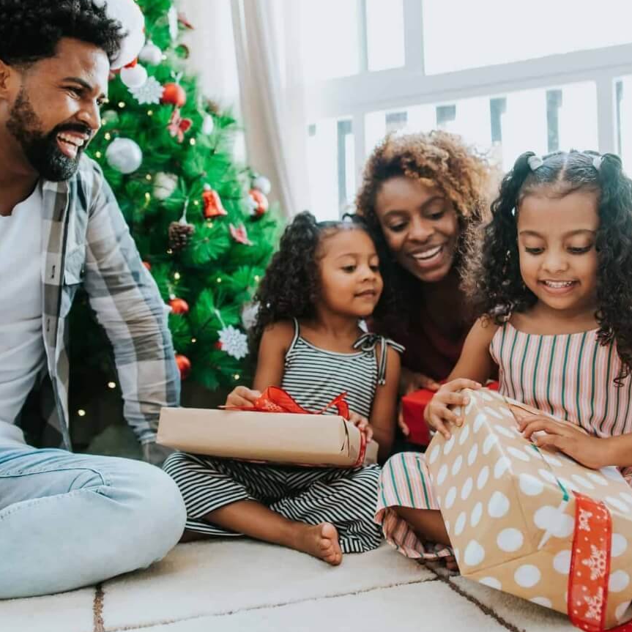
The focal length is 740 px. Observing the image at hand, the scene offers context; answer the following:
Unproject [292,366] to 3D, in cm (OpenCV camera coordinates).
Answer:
(-6, 12, 175)

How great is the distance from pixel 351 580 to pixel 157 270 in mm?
996

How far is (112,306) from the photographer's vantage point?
165 centimetres

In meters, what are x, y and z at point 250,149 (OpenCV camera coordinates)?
(-0.24, -0.59, 2.63)

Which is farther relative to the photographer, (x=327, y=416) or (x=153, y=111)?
(x=153, y=111)

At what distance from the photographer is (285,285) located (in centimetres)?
179

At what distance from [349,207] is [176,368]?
720 mm

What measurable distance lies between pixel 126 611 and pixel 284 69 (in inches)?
79.8

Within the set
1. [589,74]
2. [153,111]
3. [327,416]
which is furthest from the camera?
[589,74]

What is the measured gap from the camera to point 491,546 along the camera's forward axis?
3.22 ft

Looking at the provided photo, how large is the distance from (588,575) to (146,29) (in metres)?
1.66

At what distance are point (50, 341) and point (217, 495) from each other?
469 millimetres

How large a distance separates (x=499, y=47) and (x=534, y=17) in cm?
14

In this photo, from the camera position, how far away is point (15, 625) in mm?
1025

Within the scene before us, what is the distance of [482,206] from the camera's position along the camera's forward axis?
5.93 ft

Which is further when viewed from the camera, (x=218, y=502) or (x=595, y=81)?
(x=595, y=81)

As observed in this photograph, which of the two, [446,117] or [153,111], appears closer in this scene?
[153,111]

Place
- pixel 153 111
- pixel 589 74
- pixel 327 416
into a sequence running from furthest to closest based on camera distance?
pixel 589 74, pixel 153 111, pixel 327 416

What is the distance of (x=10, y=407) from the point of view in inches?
57.5

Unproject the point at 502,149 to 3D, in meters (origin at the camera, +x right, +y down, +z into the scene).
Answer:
(0.58, -0.53, 2.33)

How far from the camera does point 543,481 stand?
964 millimetres

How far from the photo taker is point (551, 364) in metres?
1.35

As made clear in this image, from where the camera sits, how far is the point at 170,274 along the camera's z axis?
1.92m
